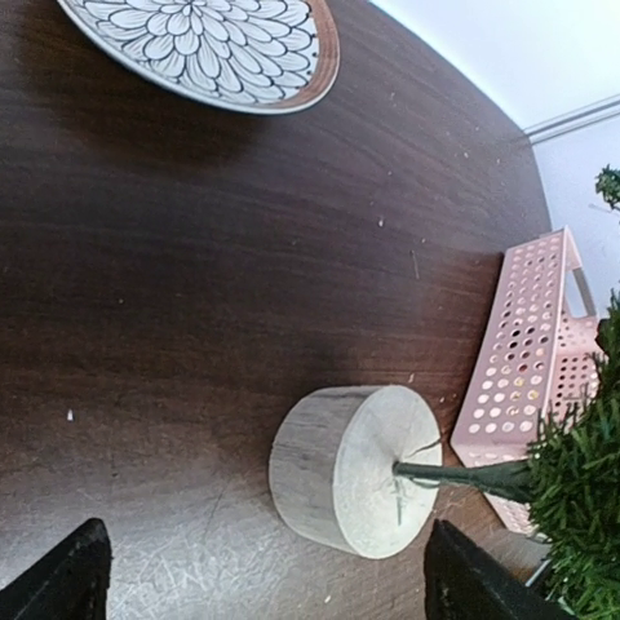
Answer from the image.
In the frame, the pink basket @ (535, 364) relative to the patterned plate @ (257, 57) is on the right.
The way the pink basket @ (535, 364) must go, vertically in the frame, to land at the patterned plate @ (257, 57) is up.
